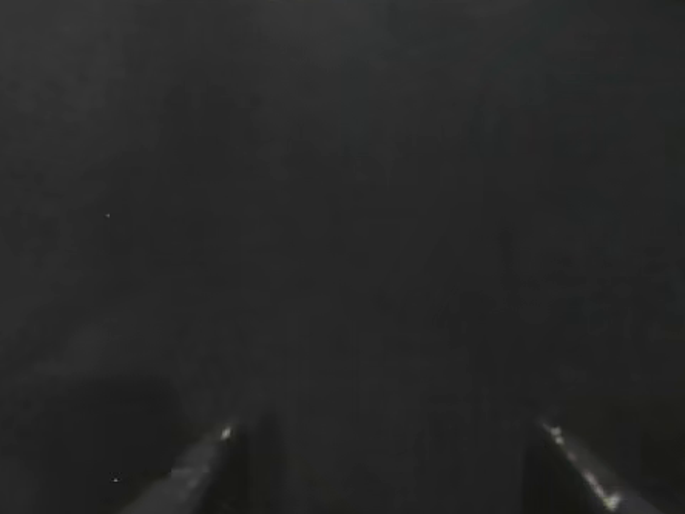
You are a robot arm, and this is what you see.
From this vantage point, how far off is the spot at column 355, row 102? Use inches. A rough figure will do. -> 17
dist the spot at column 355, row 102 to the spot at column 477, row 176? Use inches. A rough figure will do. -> 3
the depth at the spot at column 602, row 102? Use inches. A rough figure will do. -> 17
